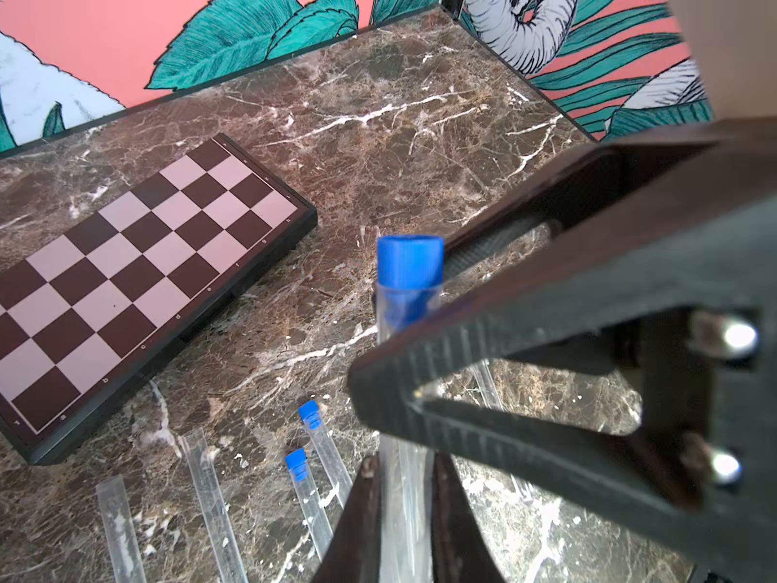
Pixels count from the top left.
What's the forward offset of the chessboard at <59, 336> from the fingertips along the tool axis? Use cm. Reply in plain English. The axial distance from the jaws to the chessboard at <59, 336> is 15.0 cm.
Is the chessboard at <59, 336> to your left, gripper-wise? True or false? True
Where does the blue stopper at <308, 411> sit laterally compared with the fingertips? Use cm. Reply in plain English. To line the gripper up with the blue stopper at <308, 411>, it needs to move 7.7 cm to the left.
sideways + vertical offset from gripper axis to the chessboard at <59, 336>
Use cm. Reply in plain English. The sideways and vertical offset from the gripper's axis to the chessboard at <59, 336> is 26.9 cm to the left and 6.5 cm down.
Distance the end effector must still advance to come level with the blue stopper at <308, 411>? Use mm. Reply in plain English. Measured along the approach axis, the fingertips are short of the blue stopper at <308, 411> by 138 mm.
